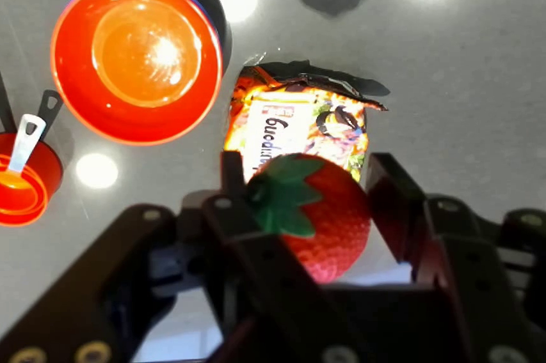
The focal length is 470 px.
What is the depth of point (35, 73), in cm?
45.3
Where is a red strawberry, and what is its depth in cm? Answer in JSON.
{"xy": [310, 205], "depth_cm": 15.2}
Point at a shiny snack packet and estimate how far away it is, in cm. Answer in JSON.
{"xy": [299, 105], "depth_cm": 40.0}
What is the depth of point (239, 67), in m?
0.437
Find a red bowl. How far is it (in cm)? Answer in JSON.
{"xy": [134, 44], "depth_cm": 42.1}
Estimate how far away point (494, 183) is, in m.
0.482
